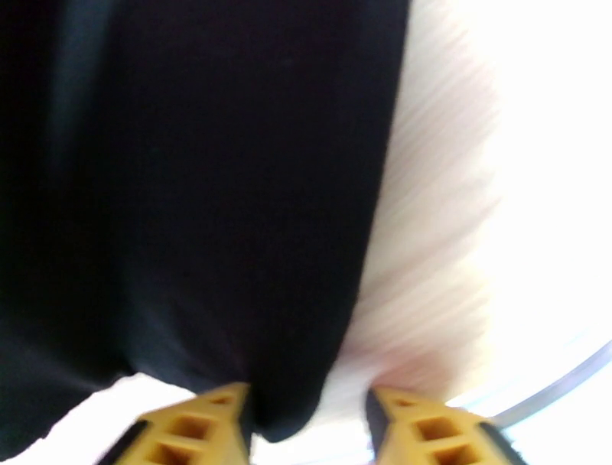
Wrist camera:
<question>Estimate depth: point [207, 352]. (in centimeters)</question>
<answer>Point [207, 352] sits about 9.0 cm away.</answer>
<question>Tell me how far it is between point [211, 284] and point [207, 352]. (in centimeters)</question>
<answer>approx 2.9 cm</answer>
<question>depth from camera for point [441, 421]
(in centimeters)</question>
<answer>Somewhere near 6.7 cm.</answer>
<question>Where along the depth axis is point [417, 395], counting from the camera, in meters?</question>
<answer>I'd estimate 0.077 m.</answer>
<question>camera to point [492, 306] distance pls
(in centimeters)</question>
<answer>It's about 6.0 cm away.</answer>
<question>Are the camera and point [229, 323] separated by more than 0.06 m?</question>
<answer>yes</answer>
